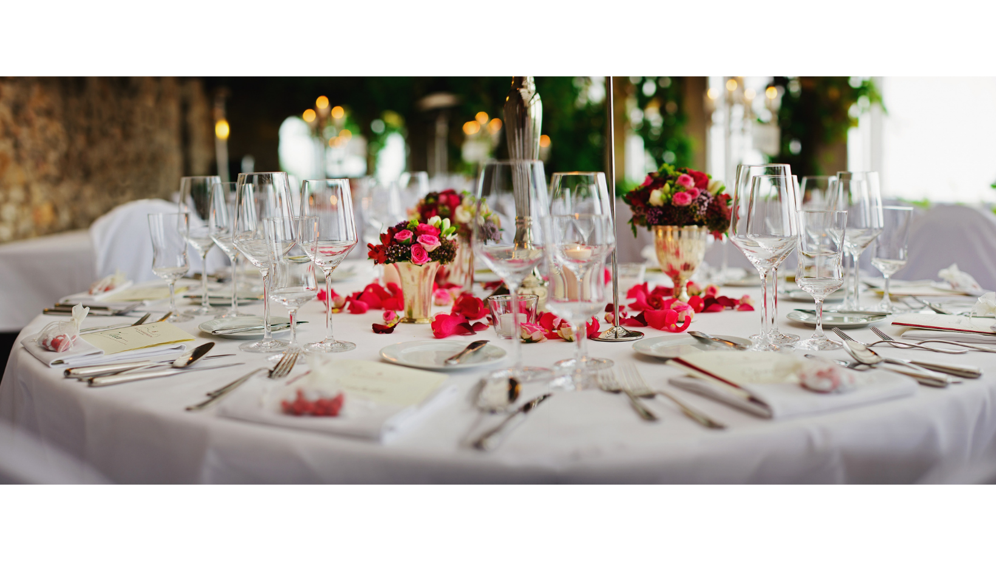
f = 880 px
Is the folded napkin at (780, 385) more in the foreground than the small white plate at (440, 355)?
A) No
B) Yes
B)
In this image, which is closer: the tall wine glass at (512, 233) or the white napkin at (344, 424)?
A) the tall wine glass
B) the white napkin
B)
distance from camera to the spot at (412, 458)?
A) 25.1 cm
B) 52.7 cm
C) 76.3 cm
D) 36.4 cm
C)
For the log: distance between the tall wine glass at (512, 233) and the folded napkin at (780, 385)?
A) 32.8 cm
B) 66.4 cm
A)
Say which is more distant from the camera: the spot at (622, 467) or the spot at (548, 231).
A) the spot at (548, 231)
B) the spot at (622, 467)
A)
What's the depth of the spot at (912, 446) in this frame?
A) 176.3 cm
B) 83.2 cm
B)
